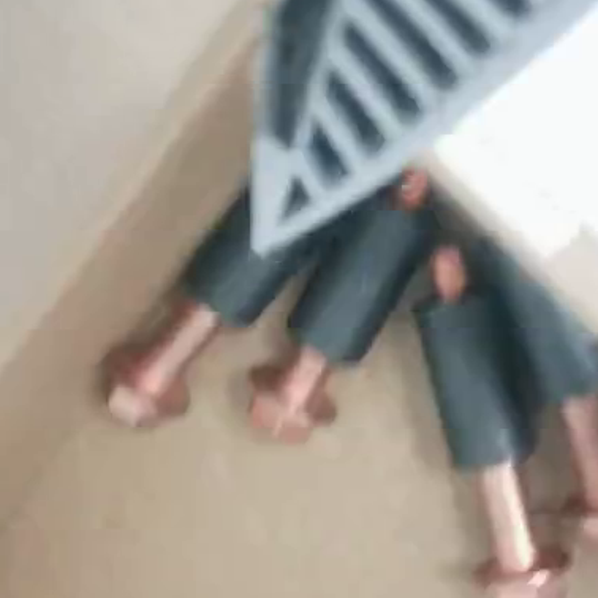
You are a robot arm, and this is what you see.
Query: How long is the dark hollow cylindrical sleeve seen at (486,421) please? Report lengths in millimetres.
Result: 42 millimetres
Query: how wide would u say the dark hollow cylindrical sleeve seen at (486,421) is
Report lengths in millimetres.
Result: 20 millimetres
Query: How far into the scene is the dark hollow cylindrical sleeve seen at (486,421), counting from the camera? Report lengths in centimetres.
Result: 18 centimetres
